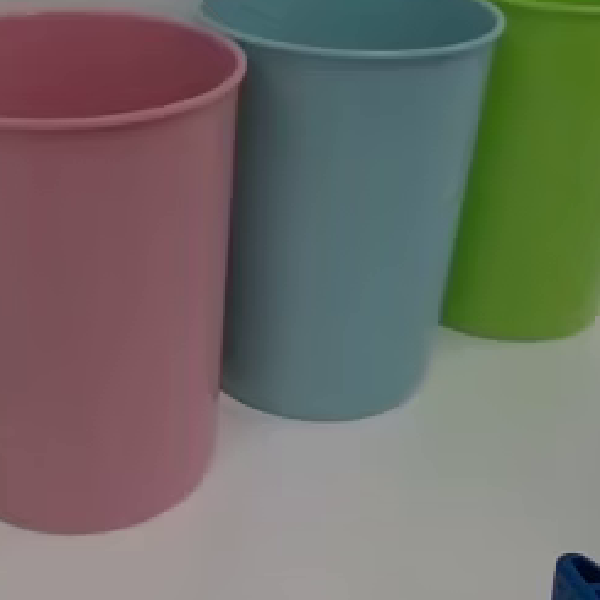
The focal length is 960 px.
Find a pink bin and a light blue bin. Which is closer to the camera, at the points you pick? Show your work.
Pink bin: at (64, 268), depth ≈ 40.6 cm
Light blue bin: at (351, 189), depth ≈ 48.8 cm
Compare the depths: 40.6 < 48.8
Closer: pink bin
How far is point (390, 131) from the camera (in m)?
0.472
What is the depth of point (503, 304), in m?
0.633
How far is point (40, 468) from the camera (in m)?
0.469
